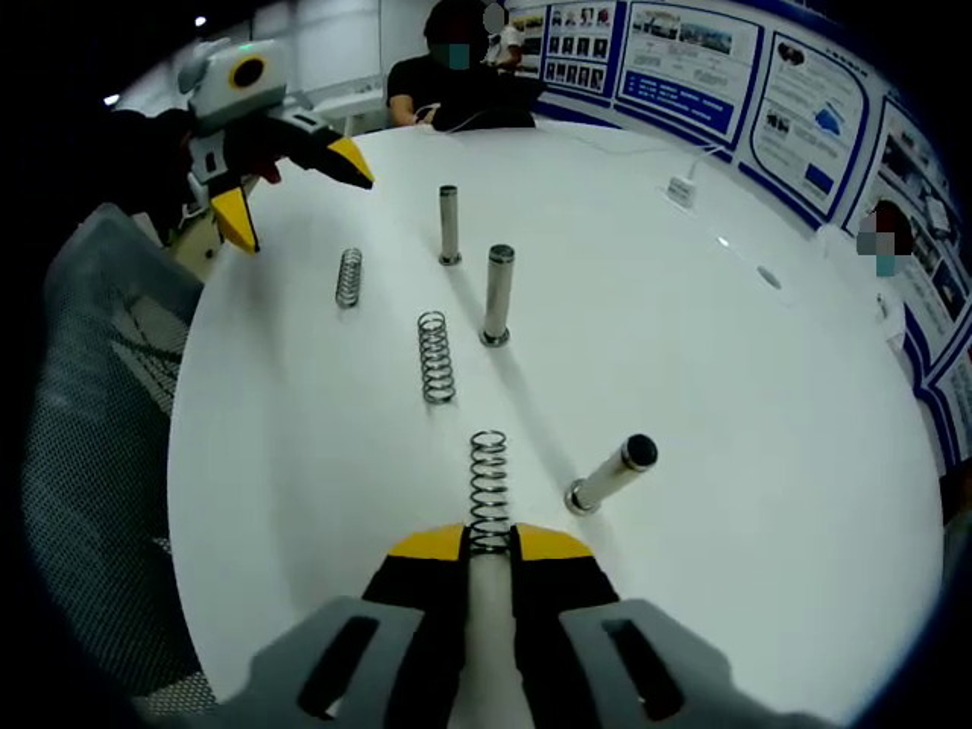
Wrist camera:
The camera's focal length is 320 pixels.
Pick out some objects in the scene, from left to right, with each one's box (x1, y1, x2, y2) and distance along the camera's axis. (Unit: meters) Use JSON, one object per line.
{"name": "silver metal rod", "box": [439, 185, 462, 266], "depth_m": 0.213}
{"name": "silver metal rod", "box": [480, 245, 515, 346], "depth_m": 0.169}
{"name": "silver metal rod", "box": [565, 434, 658, 516], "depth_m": 0.083}
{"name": "white power strip", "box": [667, 176, 697, 210], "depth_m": 0.322}

